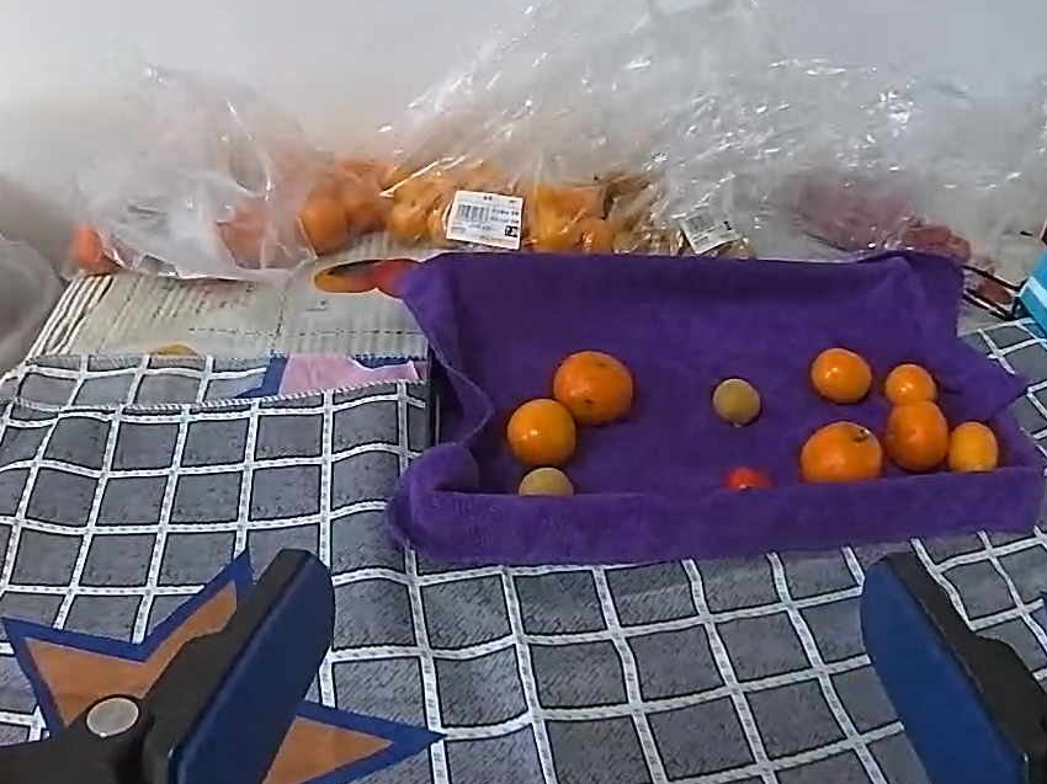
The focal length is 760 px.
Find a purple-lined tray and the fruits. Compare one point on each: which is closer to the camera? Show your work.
Purple-lined tray: at (711, 529), depth ≈ 33.8 cm
Fruits: at (594, 387), depth ≈ 39.1 cm
Compare the depths: 33.8 < 39.1
Closer to the camera: purple-lined tray
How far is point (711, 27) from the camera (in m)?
0.55
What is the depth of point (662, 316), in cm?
49.4
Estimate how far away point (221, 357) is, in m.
0.42
